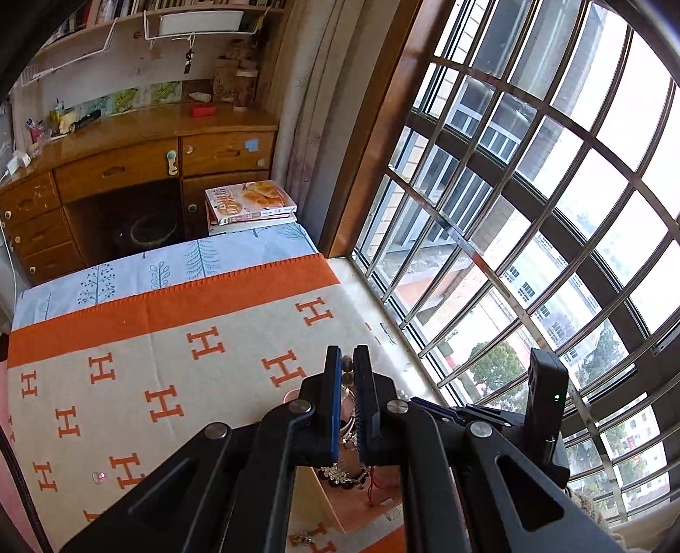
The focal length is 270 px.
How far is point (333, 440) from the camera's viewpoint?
0.064m

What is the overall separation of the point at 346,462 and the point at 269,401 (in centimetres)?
12.3

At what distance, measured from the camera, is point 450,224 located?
0.635 meters

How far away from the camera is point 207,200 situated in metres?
0.717

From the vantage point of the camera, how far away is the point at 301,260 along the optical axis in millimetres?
488

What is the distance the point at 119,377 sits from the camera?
0.833 ft

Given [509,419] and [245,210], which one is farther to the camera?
[245,210]

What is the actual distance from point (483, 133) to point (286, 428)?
67.7 centimetres

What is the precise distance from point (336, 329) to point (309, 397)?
1.080 ft

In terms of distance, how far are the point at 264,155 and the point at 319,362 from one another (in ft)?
2.610

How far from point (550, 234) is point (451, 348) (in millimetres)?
431

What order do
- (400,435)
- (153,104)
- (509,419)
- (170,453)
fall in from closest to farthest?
(400,435) → (509,419) → (170,453) → (153,104)

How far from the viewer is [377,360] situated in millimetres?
391

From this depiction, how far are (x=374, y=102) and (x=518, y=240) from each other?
0.524 meters

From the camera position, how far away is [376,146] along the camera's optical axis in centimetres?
73.2

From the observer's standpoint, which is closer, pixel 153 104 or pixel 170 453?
pixel 170 453

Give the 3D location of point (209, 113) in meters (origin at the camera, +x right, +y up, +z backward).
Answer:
(-0.479, 0.605, -0.776)

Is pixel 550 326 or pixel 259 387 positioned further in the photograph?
pixel 550 326

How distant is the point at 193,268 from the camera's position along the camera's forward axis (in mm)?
412

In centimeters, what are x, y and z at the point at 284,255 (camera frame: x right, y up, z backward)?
(-10.2, 3.9, -48.9)

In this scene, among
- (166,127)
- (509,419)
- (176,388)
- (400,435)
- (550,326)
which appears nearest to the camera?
(400,435)

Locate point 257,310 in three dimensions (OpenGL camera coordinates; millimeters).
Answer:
(-125, -51, -395)

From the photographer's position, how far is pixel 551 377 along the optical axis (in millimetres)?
140
